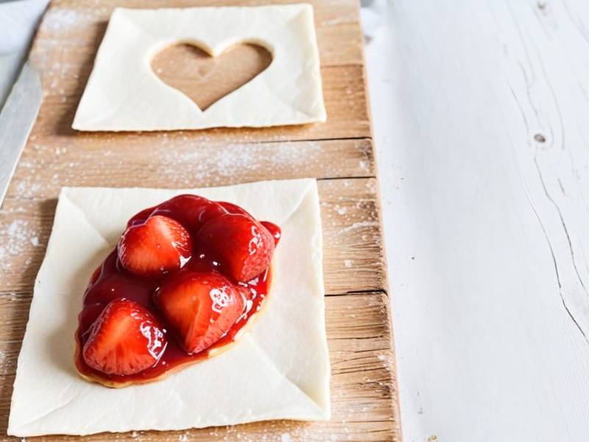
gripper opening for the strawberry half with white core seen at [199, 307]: 28 mm
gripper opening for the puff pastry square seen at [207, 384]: 99 mm
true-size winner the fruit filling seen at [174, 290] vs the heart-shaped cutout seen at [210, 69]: the fruit filling
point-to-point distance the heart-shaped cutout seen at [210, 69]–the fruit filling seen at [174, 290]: 140 mm
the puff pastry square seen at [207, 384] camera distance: 334 mm
